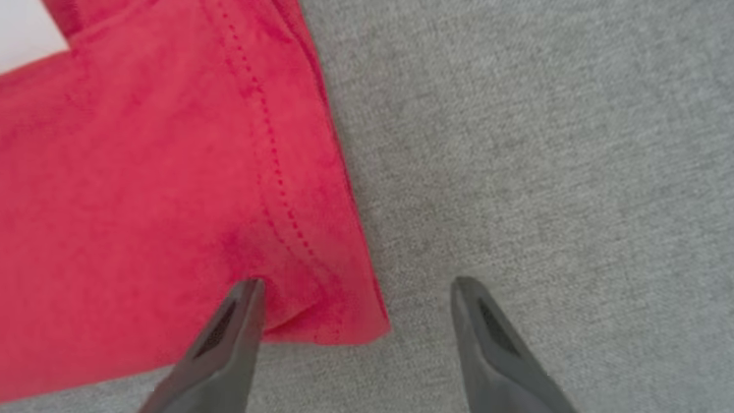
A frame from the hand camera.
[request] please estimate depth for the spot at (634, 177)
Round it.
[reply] Roughly 4 in.
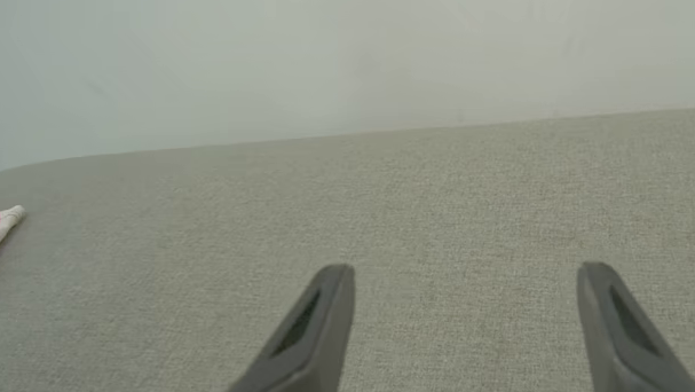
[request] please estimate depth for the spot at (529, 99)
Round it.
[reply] Roughly 21 in.
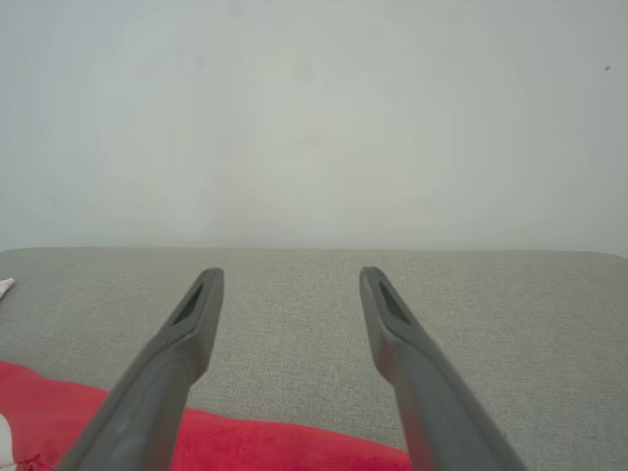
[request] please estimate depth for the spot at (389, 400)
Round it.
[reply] Roughly 10 in.
